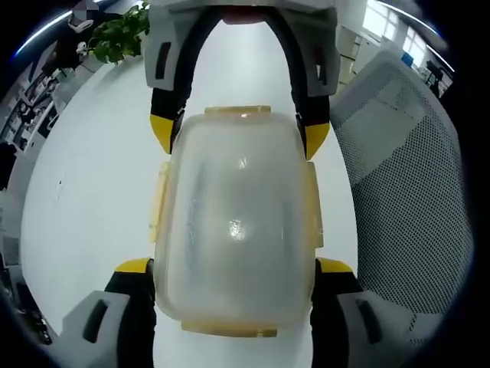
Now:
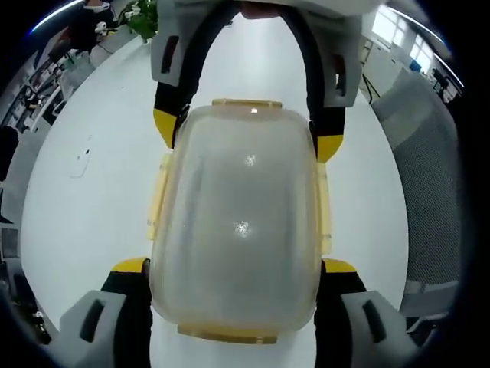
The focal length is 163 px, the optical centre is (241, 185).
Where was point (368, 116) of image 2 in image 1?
hidden
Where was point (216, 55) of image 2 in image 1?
hidden
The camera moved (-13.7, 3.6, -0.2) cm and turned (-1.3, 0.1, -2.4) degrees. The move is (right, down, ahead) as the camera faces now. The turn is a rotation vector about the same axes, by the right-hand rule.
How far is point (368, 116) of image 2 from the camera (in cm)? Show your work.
In image 1: hidden, so can't triangulate
Estimated depth ≈ 22.7 cm
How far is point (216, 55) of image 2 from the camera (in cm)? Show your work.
In image 1: hidden, so can't triangulate
Estimated depth ≈ 30.2 cm
